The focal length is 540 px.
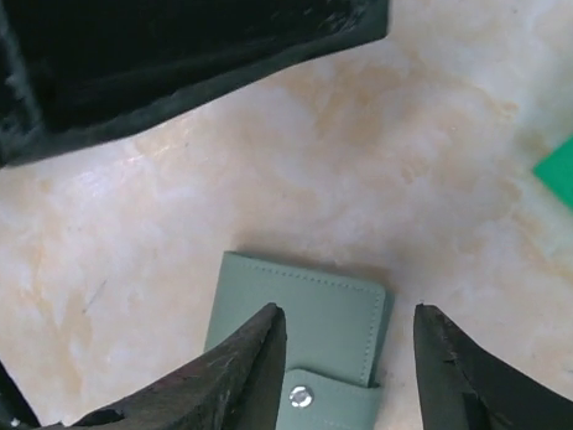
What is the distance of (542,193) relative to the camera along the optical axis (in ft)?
0.728

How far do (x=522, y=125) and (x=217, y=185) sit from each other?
0.140 metres

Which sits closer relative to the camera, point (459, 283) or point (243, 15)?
point (243, 15)

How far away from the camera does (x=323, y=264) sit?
0.244 meters

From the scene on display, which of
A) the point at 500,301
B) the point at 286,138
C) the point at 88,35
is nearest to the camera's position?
the point at 88,35

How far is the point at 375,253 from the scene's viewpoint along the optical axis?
23.8cm

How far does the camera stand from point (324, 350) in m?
0.224

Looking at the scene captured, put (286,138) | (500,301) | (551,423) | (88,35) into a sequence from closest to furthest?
(551,423) < (88,35) < (500,301) < (286,138)

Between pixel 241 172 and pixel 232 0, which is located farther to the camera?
pixel 241 172

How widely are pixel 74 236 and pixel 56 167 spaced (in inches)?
1.32

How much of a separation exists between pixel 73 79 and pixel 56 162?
0.672 feet

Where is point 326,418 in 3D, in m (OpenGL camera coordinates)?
(0.017, -0.086, -0.223)

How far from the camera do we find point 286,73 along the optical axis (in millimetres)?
248

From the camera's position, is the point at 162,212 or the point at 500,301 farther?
the point at 162,212

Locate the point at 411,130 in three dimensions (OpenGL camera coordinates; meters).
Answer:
(0.056, 0.037, -0.235)

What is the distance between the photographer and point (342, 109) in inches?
9.54

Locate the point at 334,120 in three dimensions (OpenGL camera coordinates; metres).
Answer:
(0.022, 0.042, -0.243)

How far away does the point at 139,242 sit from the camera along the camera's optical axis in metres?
0.264

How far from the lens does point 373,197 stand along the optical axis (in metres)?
0.239

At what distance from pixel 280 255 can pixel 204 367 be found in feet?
0.492

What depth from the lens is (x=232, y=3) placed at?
93mm

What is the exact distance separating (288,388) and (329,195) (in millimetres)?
86

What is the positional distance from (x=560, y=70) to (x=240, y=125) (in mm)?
144
